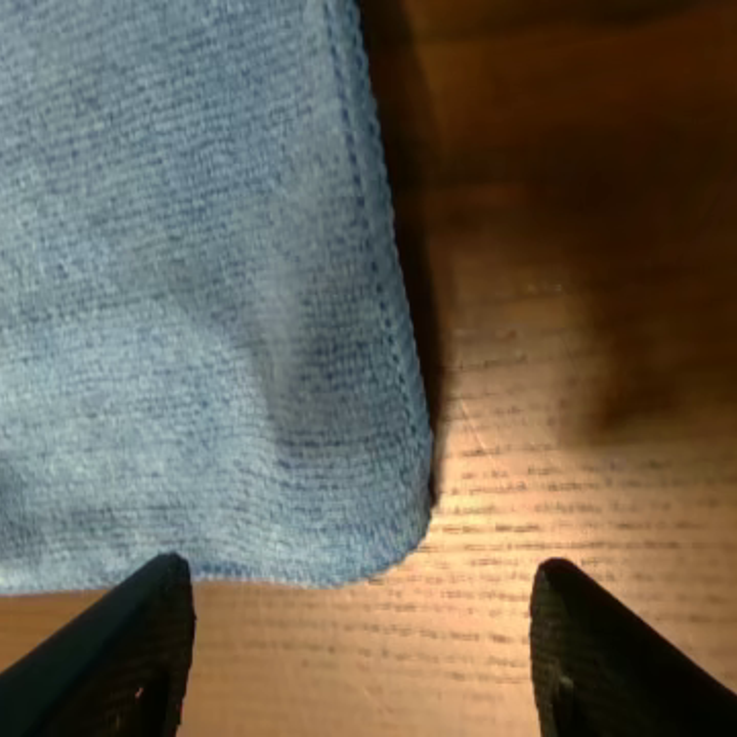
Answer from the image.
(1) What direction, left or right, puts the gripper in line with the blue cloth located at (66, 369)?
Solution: Left
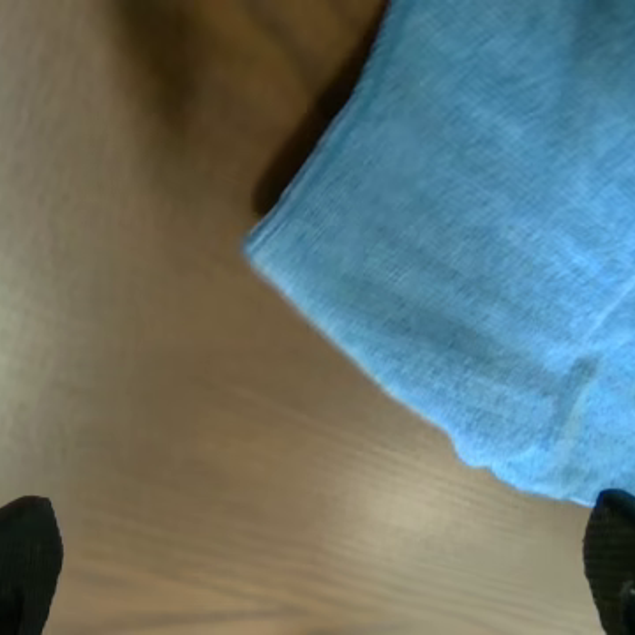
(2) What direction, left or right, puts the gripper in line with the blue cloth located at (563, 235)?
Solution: Right
